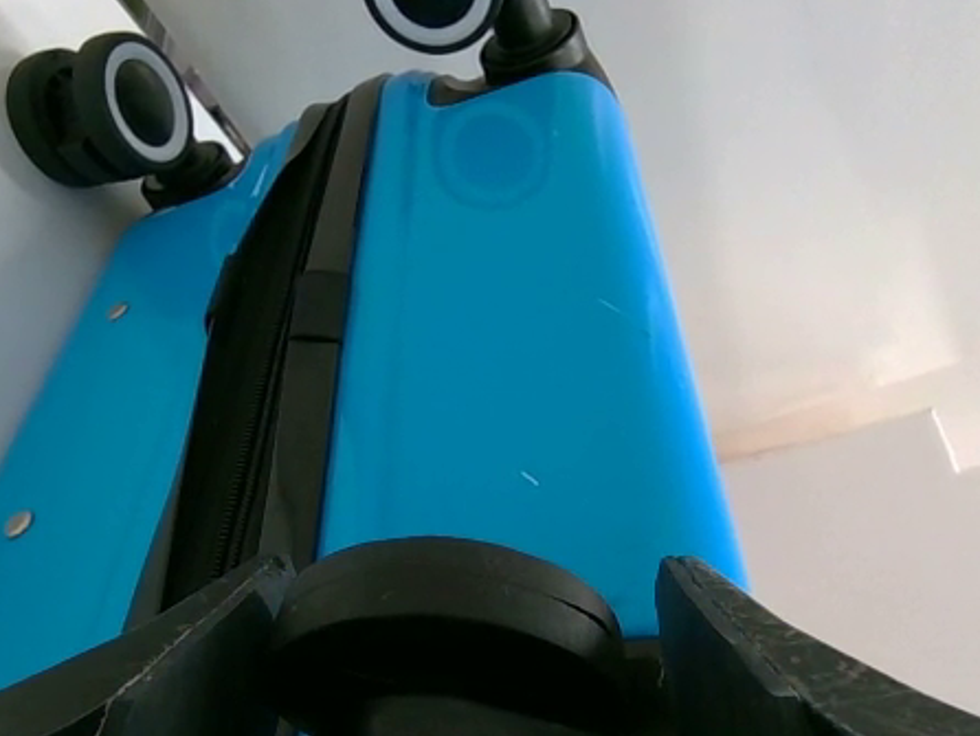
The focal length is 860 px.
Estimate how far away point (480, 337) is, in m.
0.24
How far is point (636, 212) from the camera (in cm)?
27.3
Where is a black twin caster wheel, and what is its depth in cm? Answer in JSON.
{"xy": [97, 113], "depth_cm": 32.6}
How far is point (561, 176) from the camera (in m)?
0.28
